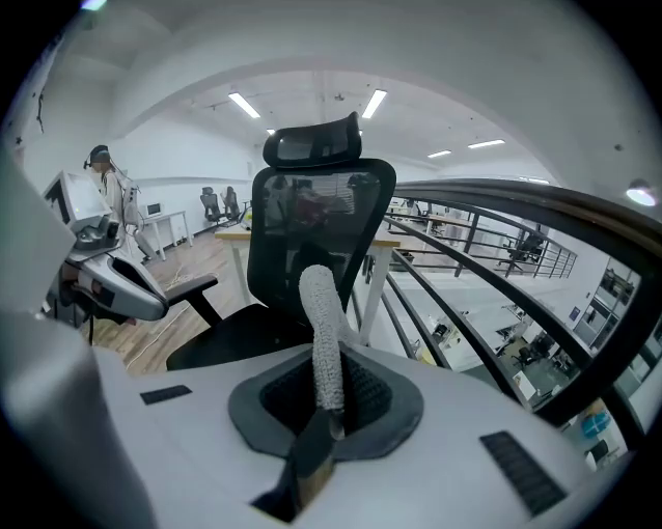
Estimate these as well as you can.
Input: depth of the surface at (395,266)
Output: ~1702 mm
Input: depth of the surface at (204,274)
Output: ~1698 mm
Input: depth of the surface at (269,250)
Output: ~532 mm
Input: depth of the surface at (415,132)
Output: ~3070 mm
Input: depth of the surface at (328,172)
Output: ~404 mm
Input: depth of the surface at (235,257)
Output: ~673 mm
